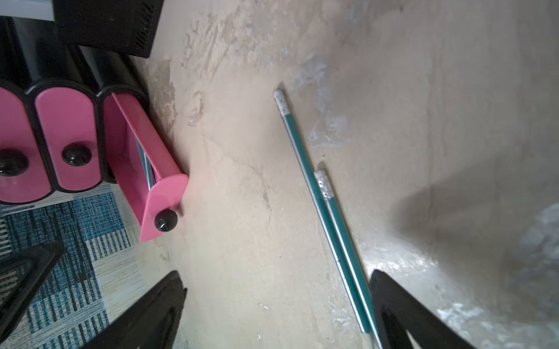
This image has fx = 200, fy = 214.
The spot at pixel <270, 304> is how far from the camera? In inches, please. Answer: About 8.2 inches from the camera.
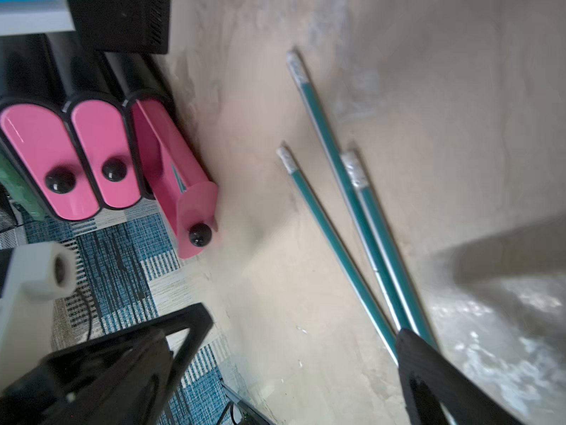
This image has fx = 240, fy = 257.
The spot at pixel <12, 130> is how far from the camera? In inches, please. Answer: About 10.0 inches from the camera.
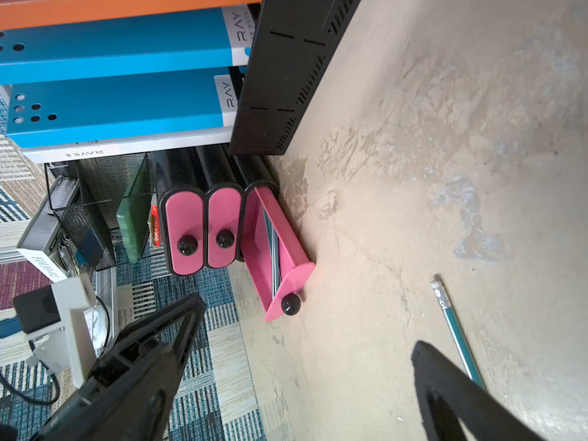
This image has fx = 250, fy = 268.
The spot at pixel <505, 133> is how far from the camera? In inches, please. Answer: About 5.8 inches from the camera.
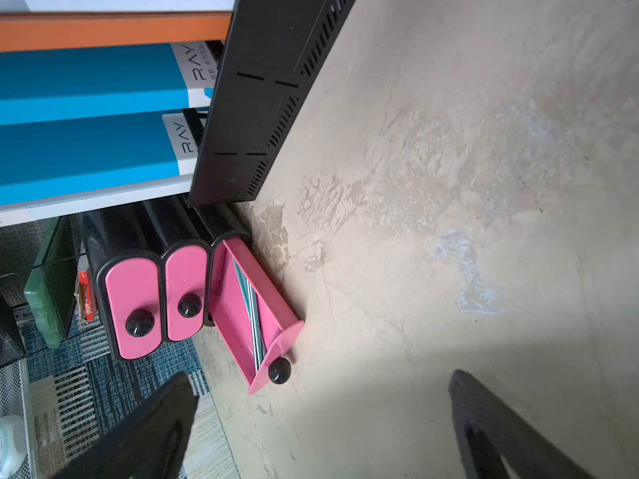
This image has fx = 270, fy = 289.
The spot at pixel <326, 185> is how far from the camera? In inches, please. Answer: About 10.6 inches from the camera.
